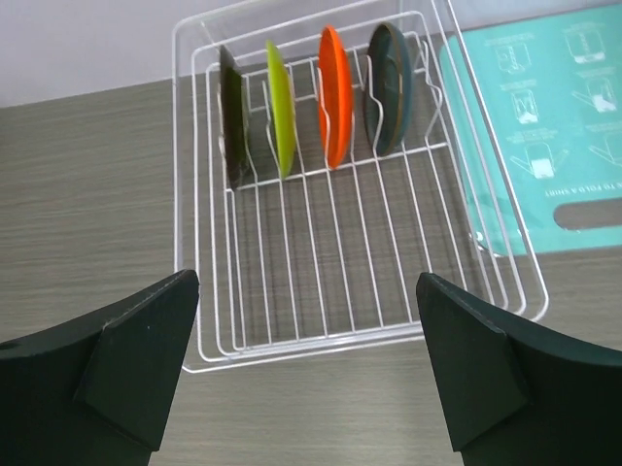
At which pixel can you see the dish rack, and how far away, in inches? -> [311, 282], 17 inches
